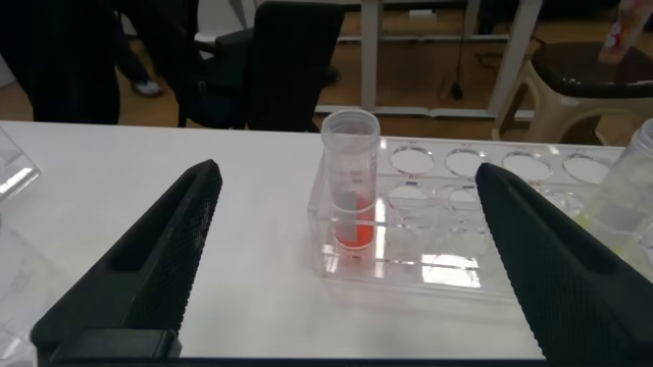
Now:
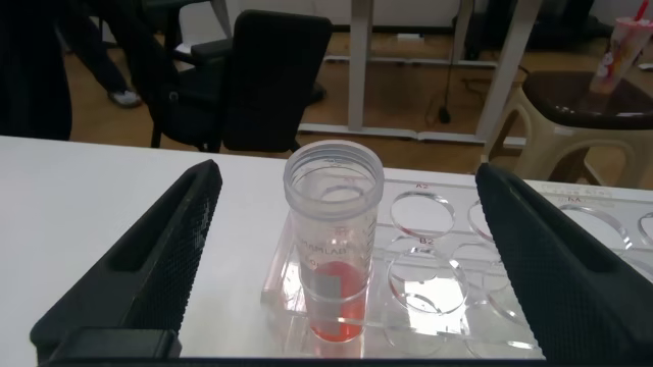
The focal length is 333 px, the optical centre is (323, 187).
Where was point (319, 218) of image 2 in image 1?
[344, 152]
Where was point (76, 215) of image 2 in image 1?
[153, 180]
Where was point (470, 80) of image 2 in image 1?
[483, 54]
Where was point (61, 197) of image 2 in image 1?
[139, 168]
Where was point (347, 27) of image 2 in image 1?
[358, 6]
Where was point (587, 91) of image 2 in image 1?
[595, 61]
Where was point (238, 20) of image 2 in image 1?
[258, 12]
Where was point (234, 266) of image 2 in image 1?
[278, 211]
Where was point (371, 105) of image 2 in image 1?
[384, 85]
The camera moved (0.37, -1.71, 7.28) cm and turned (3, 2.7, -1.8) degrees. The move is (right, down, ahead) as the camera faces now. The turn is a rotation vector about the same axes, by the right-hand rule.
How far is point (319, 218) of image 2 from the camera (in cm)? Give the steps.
Same point in image 1: (344, 152)
Lens distortion: small
With the camera's turn undone = (344, 152) rotated by (-3, -2.7, 1.8) degrees = (329, 170)
Parallax in y = 170 - 218 = -48 px
Pixels from centre = 170 - 187 = -17 px
Depth = (focal length · move down - pixels from centre · move ahead) / parallax = (333 · (-1.71) - (-17) · 7.28) / (-48) = (-569.43 - (-123.76)) / (-48) = -445.67 / (-48) = 9.3 cm
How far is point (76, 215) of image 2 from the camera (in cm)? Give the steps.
Same point in image 1: (153, 180)
Lens distortion: small
With the camera's turn undone = (153, 180) rotated by (-3, -2.7, 1.8) degrees = (133, 192)
Parallax in x = 133 - 76 = 57 px
Pixels from centre = 133 - 323 = -190 px
Depth = (focal length · move right - pixels from centre · move ahead) / parallax = (333 · 0.37 - (-190) · 7.28) / 57 = (123.21 - (-1383.2)) / 57 = 1506.41 / 57 = 26.4 cm
